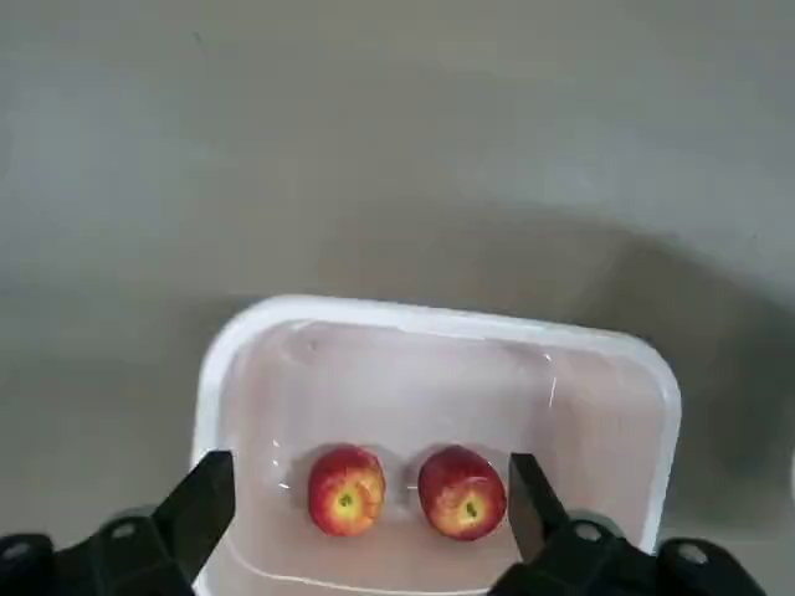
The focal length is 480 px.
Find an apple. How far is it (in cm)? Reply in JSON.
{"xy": [462, 491], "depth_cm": 39.9}
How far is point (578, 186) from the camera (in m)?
0.45
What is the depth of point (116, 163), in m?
0.39
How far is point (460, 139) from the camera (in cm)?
42.9
